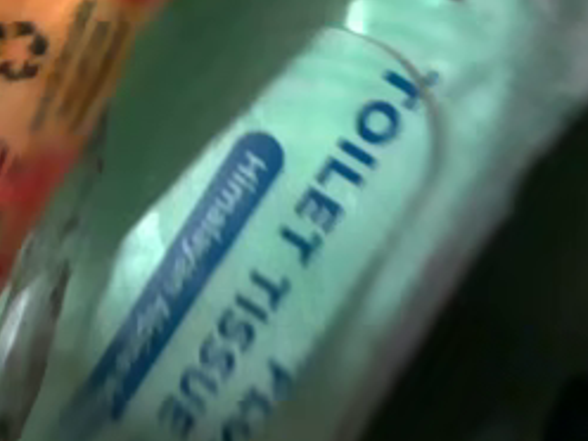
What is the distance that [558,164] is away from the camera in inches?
4.06

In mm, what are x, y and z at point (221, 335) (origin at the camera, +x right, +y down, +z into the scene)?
(-7, 11, 73)

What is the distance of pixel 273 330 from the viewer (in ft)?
0.240

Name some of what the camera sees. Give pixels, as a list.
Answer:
- pale green pack [363, 195]

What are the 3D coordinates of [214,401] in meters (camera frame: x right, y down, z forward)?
(-0.008, 0.017, 0.075)

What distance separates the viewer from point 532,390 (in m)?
0.110

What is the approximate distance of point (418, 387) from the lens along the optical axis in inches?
4.57

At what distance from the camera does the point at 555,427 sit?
0.102 m

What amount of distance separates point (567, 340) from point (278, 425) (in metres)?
0.048

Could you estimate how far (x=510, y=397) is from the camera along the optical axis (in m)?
0.112

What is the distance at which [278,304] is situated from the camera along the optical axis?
0.237 feet

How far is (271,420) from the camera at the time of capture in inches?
3.02
